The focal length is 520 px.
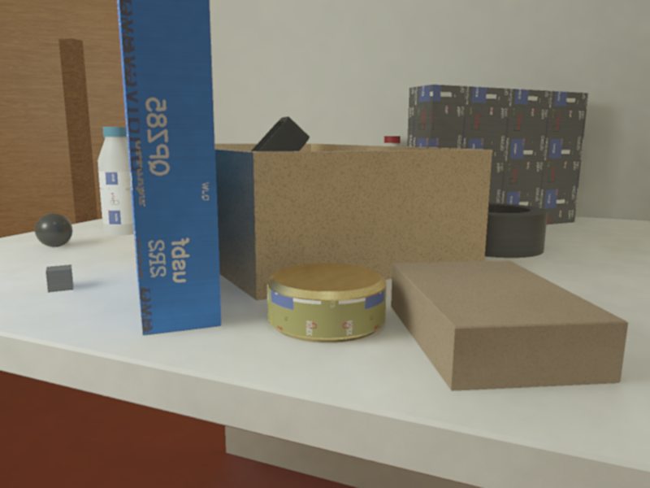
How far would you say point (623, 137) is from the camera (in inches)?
32.85

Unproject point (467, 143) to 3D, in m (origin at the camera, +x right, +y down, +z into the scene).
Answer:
(0.195, -0.137, 0.707)

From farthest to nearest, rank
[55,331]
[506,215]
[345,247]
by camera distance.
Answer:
[506,215] → [345,247] → [55,331]

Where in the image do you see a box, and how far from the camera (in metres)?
(515, 136), 0.739 metres

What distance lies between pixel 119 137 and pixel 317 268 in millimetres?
421

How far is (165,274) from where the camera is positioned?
34.5 centimetres

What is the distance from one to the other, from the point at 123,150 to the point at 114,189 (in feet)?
0.173

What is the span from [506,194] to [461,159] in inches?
10.95

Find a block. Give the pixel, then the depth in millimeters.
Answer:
(59,278), 443 millimeters

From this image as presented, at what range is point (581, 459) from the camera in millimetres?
223

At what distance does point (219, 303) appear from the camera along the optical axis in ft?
1.189

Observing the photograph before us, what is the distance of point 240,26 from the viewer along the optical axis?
1.046 metres

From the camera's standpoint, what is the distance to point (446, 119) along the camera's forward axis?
0.686 meters

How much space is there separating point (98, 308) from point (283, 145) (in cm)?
30.9

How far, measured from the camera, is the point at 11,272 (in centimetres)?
50.6

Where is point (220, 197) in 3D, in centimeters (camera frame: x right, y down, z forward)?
(-9.7, -4.3, 47.9)

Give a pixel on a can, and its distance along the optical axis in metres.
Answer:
(327, 302), 0.329 metres

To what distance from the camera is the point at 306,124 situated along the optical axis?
1.032 metres

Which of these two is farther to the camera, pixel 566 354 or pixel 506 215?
pixel 506 215

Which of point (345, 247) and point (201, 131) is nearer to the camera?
point (201, 131)
